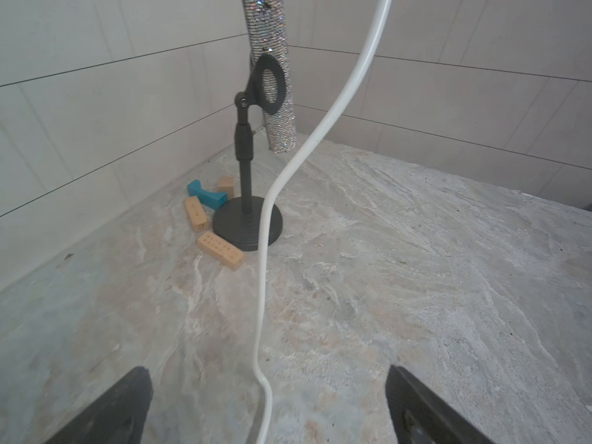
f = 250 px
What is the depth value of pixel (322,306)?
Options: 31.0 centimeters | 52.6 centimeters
31.0 centimeters
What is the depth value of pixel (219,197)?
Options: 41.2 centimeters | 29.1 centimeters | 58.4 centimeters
41.2 centimeters
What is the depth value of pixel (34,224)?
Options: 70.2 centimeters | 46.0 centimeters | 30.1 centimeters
30.1 centimeters
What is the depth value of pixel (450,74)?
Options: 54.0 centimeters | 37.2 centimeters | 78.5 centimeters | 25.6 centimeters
54.0 centimeters
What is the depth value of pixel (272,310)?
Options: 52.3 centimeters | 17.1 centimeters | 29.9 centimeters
29.9 centimeters
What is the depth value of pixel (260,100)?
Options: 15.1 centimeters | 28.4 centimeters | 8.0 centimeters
28.4 centimeters
